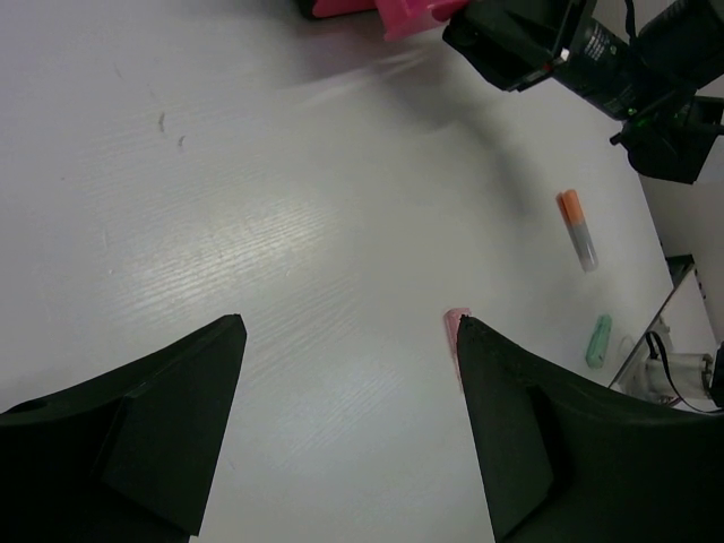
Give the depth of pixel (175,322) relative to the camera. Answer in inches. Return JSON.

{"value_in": 11.4}

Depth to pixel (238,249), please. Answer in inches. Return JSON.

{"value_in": 12.6}

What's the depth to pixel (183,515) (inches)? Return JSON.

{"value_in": 4.1}

